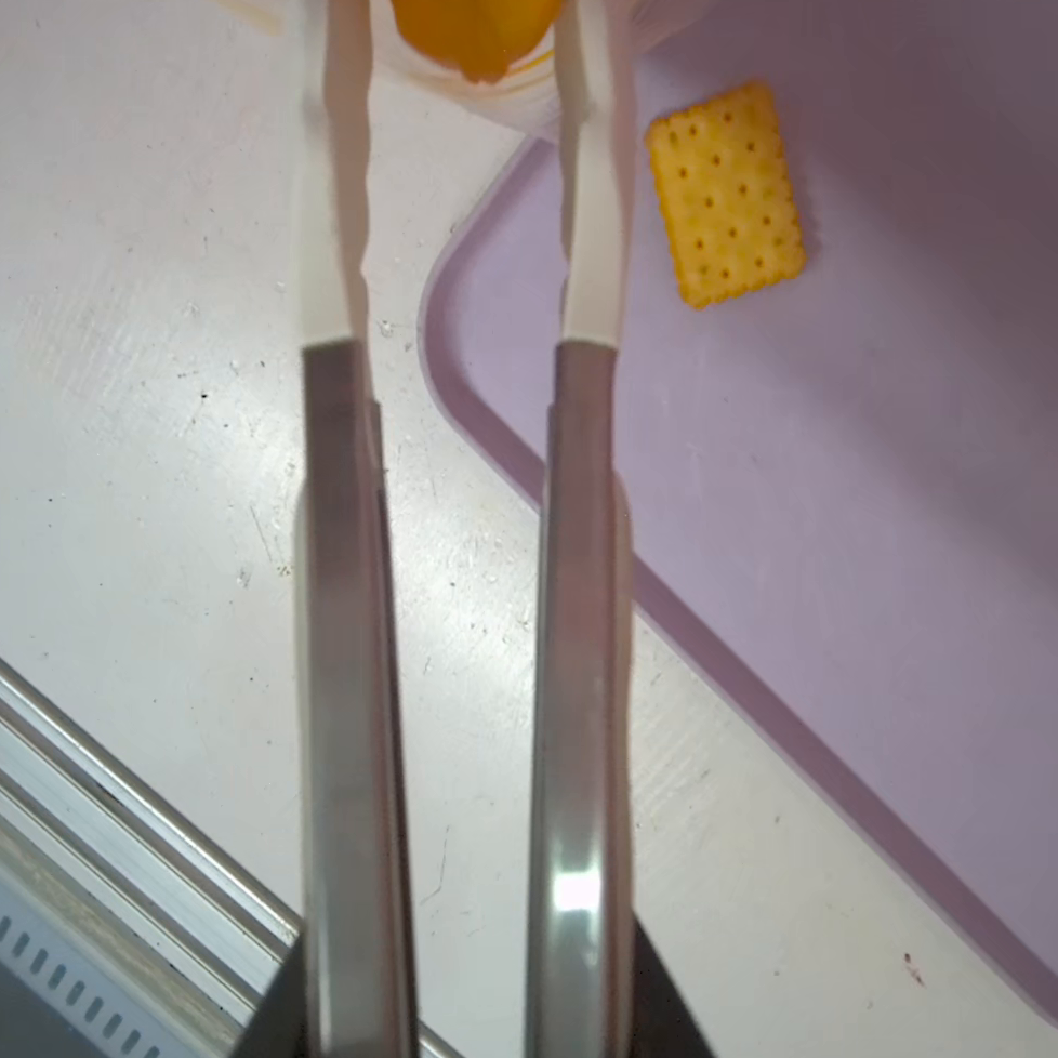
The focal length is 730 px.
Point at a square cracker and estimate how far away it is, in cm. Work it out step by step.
Position in the image: (717, 149)
Endpoints: (659, 209), (789, 181)
Span in pixels = √((789 − 659)² + (209 − 181)²) = 133 px
Real span ≈ 3.4 cm
Distance = focal length × real span ÷ span in pixels = 730 × 3.4 ÷ 133 = 18.7 cm
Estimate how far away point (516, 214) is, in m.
0.22
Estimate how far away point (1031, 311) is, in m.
0.19
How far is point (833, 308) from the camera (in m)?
0.20
